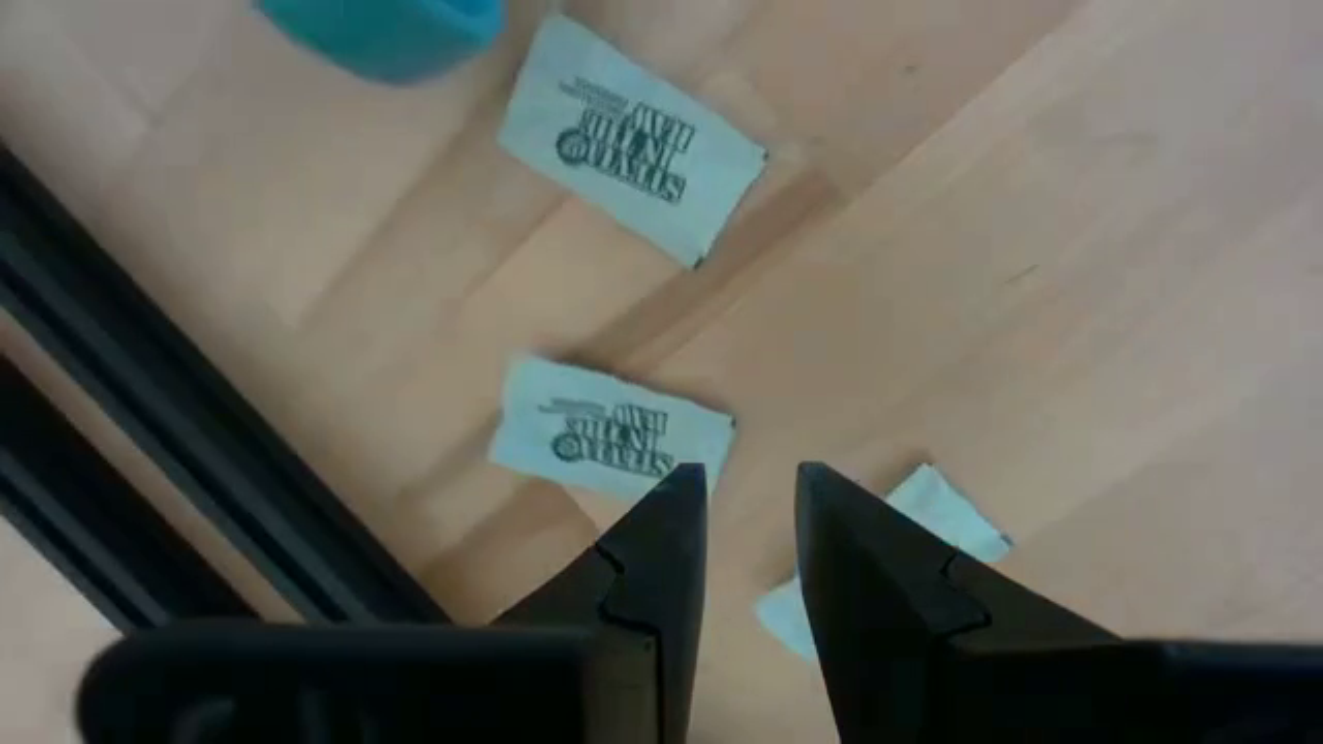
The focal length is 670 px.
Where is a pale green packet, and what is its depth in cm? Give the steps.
Location: (608, 131)
Edge pixels: (521, 73), (733, 209)
Apparent size = sqrt((733 - 521)^2 + (209 - 73)^2) = 252 px
Actual size ≈ 6.0 cm
Depth = focal length * actual size / apparent size = 670 * 6.0 / 252 = 16.0 cm
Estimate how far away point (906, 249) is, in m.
0.155
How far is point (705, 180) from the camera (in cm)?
15.8
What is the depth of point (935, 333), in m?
0.157
